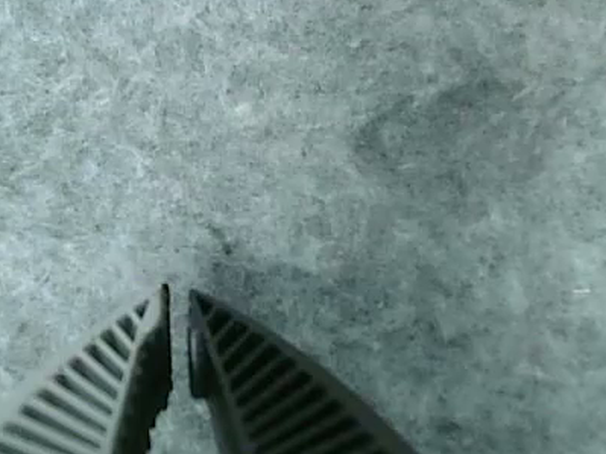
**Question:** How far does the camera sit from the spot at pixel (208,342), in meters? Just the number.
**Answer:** 0.117

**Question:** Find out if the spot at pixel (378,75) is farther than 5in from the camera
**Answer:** yep

